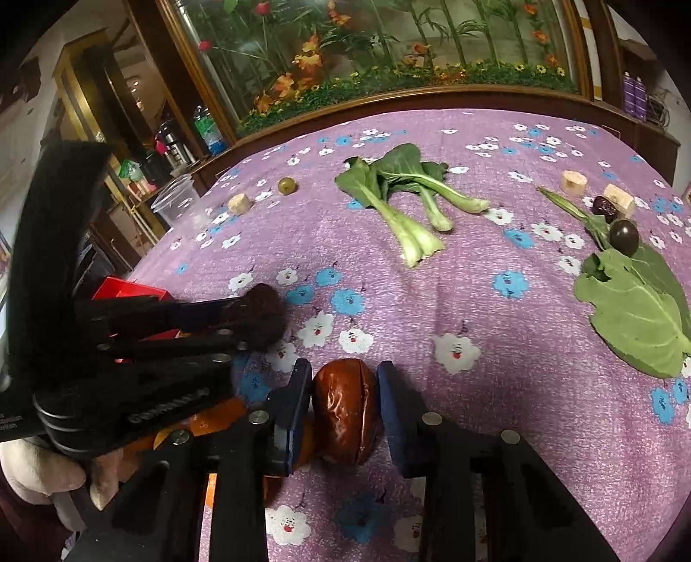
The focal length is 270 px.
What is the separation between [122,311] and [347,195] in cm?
23.1

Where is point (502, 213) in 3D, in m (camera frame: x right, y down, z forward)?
(0.128, -0.068, 0.177)

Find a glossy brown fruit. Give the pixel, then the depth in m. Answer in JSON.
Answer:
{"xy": [346, 407], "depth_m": 0.097}

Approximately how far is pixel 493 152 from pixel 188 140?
173.1 cm

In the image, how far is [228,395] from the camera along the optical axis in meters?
0.091

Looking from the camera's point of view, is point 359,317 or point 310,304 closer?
point 359,317

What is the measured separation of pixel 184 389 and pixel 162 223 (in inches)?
87.87

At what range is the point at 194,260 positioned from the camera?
29.6cm

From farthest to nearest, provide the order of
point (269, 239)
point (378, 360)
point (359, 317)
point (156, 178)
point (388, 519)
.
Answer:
point (156, 178)
point (269, 239)
point (359, 317)
point (378, 360)
point (388, 519)

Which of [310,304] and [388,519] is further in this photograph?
[310,304]

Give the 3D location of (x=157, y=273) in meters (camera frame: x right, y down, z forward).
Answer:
(-0.269, -0.036, 0.319)

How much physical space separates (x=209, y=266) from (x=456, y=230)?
0.820ft

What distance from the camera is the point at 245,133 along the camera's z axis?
115.5 centimetres

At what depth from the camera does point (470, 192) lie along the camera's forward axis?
0.681 feet

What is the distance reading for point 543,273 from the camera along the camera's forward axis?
0.131m

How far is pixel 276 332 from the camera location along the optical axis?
161 mm

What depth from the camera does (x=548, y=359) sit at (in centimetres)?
10.1

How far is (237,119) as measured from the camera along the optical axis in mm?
1117
